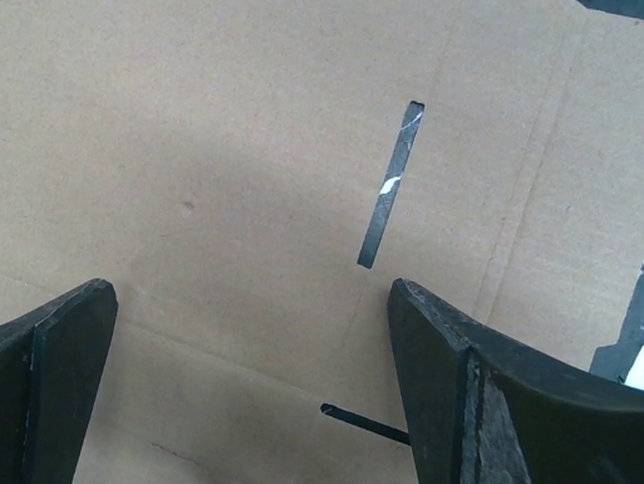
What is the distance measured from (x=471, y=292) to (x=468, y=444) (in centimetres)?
6.8

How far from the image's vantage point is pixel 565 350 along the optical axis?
0.508ft

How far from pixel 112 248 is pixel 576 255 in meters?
0.134

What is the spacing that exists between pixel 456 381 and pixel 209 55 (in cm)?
11.8

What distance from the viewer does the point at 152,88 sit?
163 mm

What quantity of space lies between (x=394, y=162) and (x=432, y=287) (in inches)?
1.45

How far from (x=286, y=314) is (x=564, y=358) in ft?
0.253

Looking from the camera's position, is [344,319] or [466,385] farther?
[344,319]

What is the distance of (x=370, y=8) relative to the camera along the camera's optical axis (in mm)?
160

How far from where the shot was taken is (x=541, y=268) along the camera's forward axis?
15.6cm

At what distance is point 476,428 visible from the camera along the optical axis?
90 millimetres

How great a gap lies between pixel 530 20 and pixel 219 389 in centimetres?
13.9

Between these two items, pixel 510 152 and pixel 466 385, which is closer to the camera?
pixel 466 385

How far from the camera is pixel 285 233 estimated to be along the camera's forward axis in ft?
0.523

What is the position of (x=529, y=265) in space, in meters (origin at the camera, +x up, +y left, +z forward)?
(-0.007, -0.057, 0.156)

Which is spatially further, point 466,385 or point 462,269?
point 462,269

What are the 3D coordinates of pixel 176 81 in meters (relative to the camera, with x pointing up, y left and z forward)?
(0.049, 0.045, 0.163)

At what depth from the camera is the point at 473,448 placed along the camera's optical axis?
9.1 centimetres

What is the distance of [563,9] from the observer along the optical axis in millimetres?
157

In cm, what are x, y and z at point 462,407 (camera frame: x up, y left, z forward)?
(-2.8, -2.4, 9.6)

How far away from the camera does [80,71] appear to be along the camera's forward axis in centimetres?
16.4
